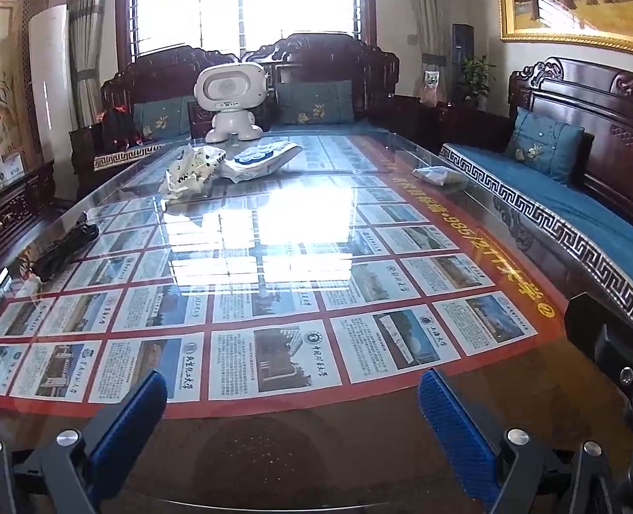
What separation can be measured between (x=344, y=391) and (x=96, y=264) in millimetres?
361

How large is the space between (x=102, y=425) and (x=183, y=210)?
0.48 m

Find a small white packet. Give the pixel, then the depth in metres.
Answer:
[436, 175], 0.623 metres

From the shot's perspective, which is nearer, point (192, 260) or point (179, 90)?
point (192, 260)

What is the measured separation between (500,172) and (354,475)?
4.449 ft

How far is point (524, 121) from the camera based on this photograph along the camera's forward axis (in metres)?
1.36

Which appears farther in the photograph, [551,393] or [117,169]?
[117,169]

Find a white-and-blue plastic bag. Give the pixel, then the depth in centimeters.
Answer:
(261, 156), 64.0 centimeters

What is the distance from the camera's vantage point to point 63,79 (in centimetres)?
148.3

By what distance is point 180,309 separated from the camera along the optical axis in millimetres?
281

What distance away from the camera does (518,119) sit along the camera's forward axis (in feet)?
4.62

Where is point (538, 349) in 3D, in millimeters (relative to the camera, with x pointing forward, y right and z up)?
(235, 216, -82)

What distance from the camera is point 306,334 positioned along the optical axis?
259 millimetres

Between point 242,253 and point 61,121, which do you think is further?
point 61,121

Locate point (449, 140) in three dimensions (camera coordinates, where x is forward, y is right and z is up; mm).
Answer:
(1557, 746, 661)

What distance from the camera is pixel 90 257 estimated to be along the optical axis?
0.37m

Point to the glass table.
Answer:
(292, 453)

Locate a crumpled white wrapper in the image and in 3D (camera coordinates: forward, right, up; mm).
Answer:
[189,171], at (543, -236, 166)

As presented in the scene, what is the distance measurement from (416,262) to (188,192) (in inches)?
16.09

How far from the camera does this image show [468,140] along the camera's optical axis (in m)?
1.55

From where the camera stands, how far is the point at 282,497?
0.459ft
